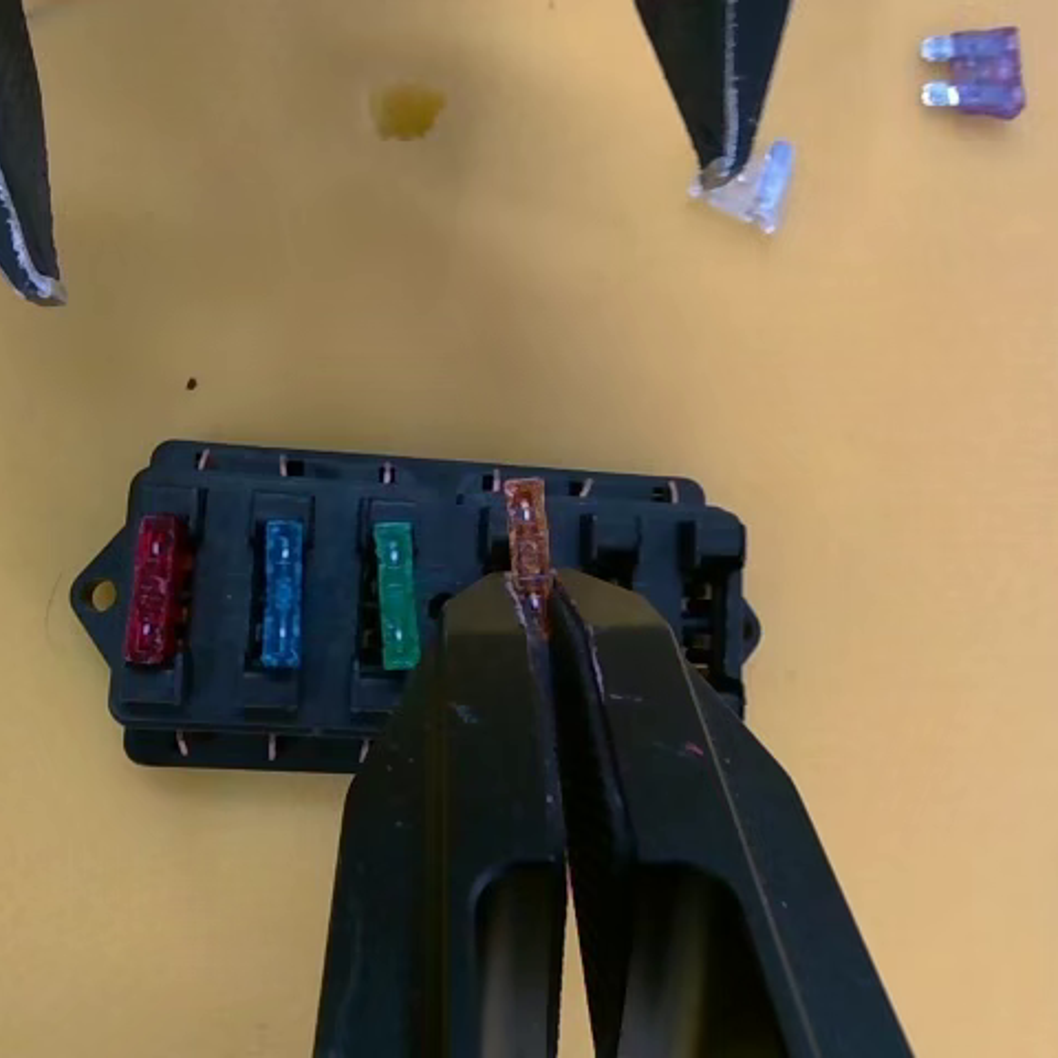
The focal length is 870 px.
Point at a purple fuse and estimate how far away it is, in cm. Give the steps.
Location: (979, 69)
Endpoints: (936, 76), (1022, 72)
Size in pixels = √((1022 - 936)² + (76 - 72)²) = 86 px
Actual size ≈ 1.6 cm
Depth = focal length · actual size / size in pixels = 870 · 1.6 / 86 = 16.2 cm
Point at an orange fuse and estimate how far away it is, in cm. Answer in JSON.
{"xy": [523, 523], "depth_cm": 11.3}
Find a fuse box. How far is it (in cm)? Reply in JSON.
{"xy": [338, 600], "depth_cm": 12.3}
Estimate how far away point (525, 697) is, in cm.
6.9
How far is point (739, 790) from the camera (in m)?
0.064
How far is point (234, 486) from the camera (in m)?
0.124
